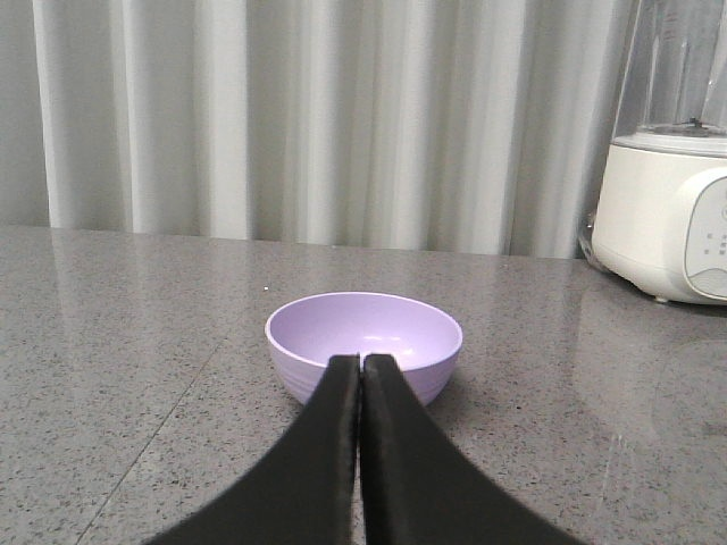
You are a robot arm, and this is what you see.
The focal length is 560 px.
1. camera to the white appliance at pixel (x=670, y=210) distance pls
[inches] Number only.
22.9
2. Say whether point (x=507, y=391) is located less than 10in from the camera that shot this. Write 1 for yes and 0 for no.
0
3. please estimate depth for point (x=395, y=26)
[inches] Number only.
29.3
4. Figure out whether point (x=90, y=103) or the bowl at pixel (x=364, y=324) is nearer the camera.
bowl at pixel (x=364, y=324)
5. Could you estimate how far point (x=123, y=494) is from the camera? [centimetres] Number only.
29.8
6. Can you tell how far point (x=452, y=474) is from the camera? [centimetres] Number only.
7.4
